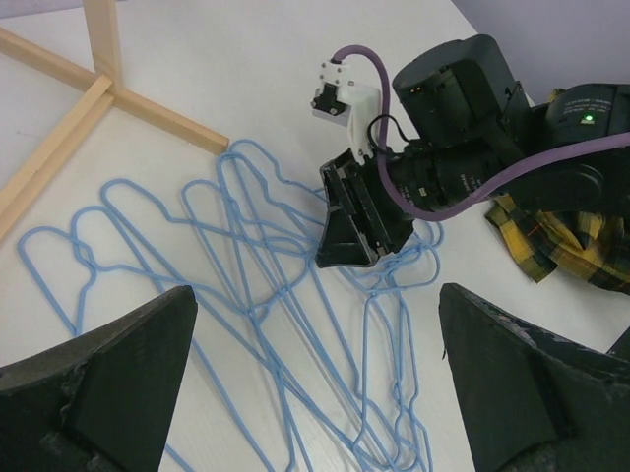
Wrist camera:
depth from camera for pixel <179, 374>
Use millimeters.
about 131mm
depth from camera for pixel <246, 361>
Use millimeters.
about 406mm
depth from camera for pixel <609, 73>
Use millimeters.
about 647mm
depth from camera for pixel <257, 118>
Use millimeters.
about 520mm
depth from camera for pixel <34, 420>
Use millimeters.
about 66mm
